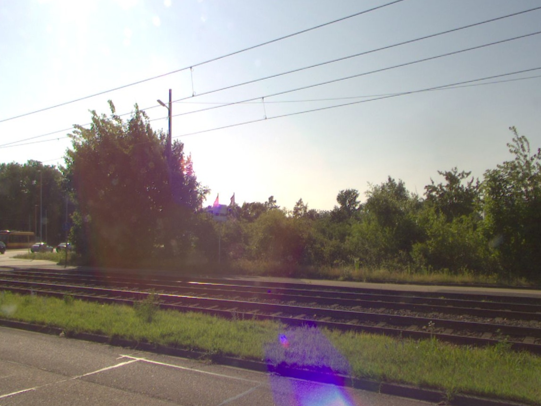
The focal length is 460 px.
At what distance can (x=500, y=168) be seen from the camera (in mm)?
18788

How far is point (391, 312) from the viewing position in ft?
36.0

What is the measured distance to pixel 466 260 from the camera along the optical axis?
22.4m

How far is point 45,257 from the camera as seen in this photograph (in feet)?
124

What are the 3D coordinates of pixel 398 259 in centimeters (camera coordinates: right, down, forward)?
(604, 259, 2219)

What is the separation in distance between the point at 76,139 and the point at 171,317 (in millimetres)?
27798

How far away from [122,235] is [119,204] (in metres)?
2.19

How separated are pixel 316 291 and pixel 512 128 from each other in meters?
10.3

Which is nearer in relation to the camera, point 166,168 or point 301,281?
point 301,281

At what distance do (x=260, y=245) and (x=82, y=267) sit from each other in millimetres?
11356

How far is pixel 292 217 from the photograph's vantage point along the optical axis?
28.4 m

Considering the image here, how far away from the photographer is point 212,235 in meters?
28.6

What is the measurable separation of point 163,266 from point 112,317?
65.5ft

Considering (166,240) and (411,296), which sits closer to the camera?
(411,296)

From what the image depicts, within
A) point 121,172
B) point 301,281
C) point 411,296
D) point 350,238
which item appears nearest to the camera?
point 411,296

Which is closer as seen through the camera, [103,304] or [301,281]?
[103,304]

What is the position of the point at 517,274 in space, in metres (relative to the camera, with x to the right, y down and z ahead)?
(9.72, 2.76, 18.83)

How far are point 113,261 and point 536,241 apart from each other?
24.2 meters

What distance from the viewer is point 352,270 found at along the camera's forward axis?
863 inches

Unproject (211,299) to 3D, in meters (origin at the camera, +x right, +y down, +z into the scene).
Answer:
(-1.66, 2.56, 12.58)

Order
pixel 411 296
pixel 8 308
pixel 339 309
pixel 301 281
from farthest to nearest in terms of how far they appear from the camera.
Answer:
1. pixel 301 281
2. pixel 411 296
3. pixel 339 309
4. pixel 8 308

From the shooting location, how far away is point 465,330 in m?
9.06

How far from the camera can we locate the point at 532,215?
18461 mm
